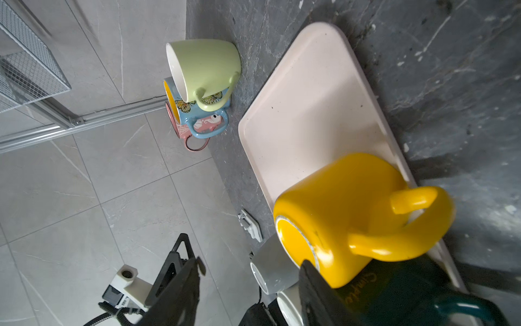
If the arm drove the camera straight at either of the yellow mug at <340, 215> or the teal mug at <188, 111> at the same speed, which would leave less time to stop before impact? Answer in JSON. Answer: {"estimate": "the yellow mug"}
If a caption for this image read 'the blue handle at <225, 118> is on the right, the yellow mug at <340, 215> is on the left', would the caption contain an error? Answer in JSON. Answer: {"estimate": "yes"}
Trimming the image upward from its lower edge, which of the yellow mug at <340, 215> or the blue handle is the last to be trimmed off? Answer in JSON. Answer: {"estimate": "the blue handle"}
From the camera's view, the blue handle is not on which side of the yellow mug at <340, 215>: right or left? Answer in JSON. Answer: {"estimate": "right"}
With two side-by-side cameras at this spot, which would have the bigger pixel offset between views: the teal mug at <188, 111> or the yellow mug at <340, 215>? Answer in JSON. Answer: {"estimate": "the yellow mug"}
